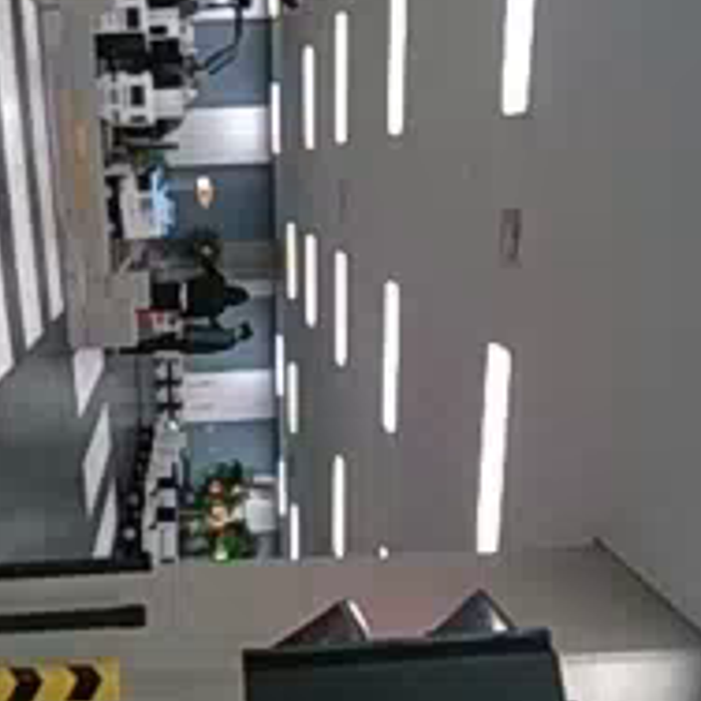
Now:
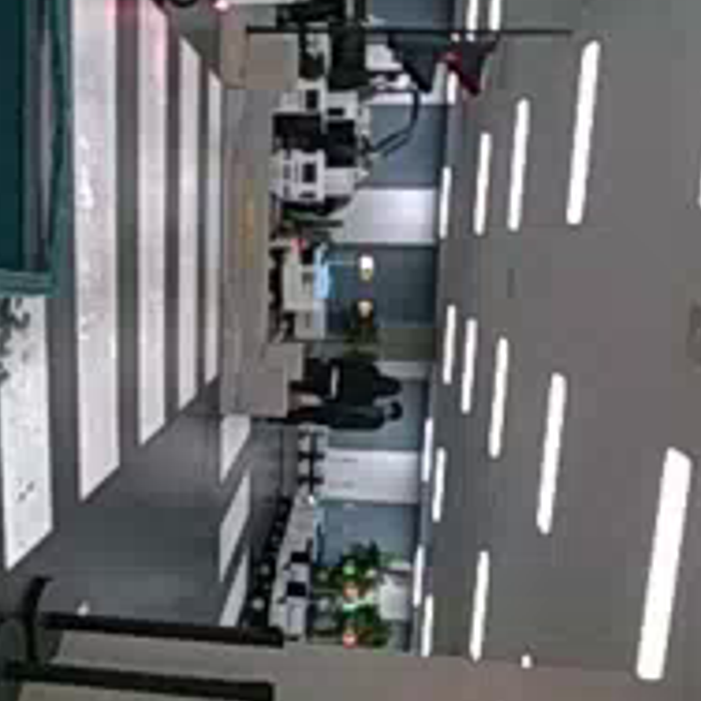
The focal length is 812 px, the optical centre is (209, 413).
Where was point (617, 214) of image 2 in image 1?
[432, 123]
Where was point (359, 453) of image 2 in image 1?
[216, 375]
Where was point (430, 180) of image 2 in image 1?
[260, 97]
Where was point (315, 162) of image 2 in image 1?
[142, 84]
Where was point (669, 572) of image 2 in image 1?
[497, 455]
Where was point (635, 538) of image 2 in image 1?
[468, 428]
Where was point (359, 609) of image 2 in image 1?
[228, 525]
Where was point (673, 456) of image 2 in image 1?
[494, 351]
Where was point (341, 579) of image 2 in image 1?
[208, 499]
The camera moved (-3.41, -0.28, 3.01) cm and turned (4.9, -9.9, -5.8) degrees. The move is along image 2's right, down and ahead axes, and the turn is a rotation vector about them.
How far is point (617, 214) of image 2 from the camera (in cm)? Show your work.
Match in image 1: (432, 123)
Lens distortion: small
Without the rotation = (432, 123) rotated by (-4.9, 9.9, 5.8) degrees = (610, 214)
Disparity in x = 610 − 617 = -7 px, too small to triangulate
Depth by eye ≈ 505.0 cm
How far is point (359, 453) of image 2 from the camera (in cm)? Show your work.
Match in image 1: (216, 375)
Lens distortion: small
Without the rotation = (216, 375) rotated by (-4.9, 9.9, 5.8) degrees = (358, 453)
Disparity in x = 358 − 359 = -1 px, too small to triangulate
Depth by eye ≈ 1218.7 cm
